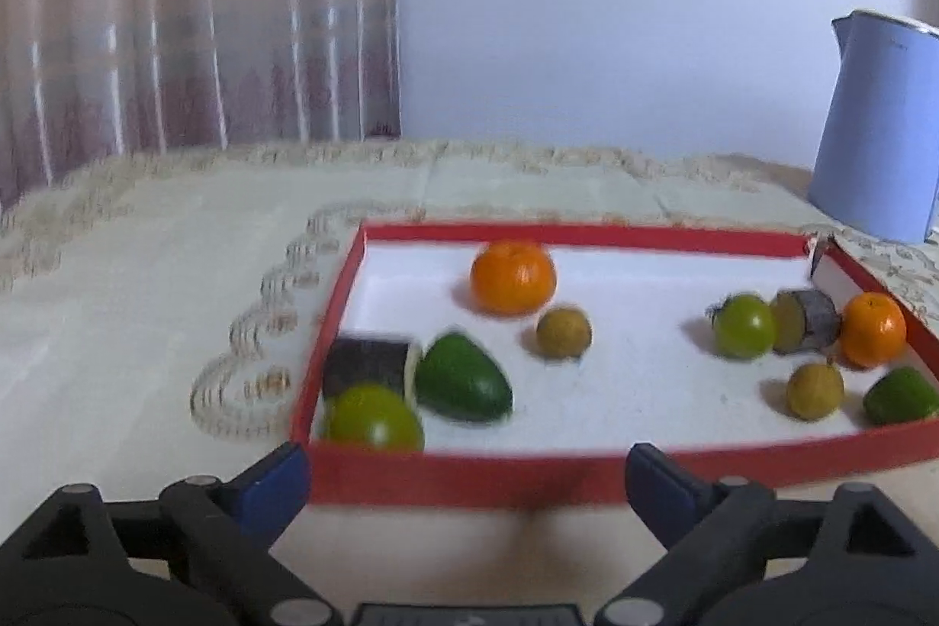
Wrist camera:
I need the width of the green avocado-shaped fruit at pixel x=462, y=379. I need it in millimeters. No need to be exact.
approximately 40 mm

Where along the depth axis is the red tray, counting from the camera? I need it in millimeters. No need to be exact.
approximately 181 mm

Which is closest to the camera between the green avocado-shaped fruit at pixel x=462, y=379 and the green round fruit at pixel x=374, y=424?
the green round fruit

